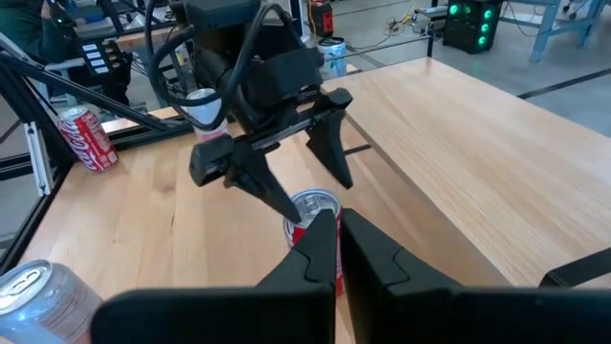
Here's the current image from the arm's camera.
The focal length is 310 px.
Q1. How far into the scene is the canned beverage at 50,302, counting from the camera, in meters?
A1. approx. 0.269 m

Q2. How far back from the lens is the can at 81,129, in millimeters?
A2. approx. 575 mm

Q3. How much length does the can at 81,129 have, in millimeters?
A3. approx. 128 mm

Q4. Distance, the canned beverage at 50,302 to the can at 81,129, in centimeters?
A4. approx. 41.0 cm

